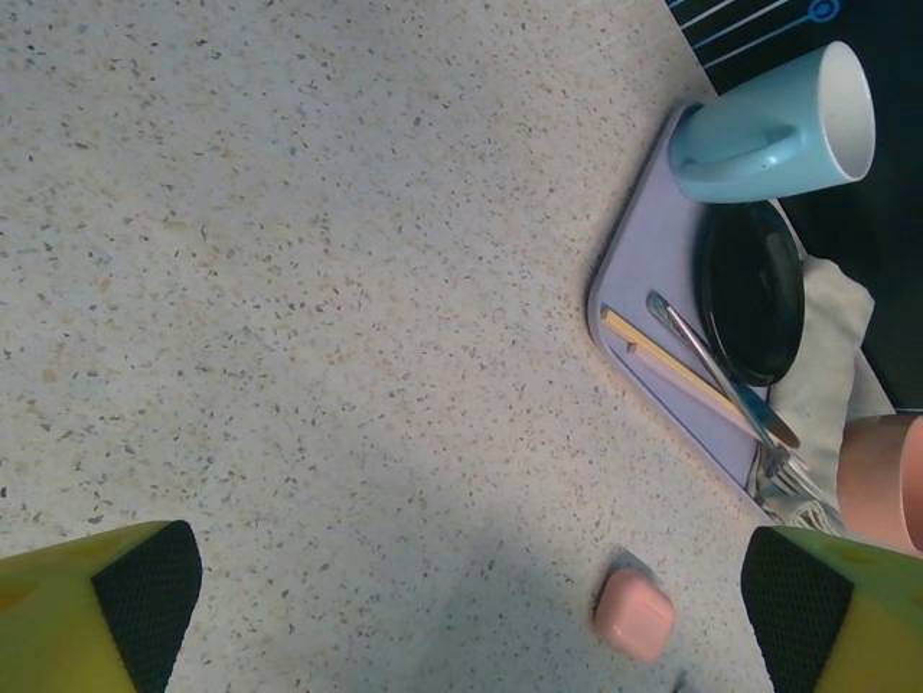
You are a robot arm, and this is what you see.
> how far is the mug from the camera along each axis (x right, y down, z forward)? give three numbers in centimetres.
(18.5, -13.2, 33.1)
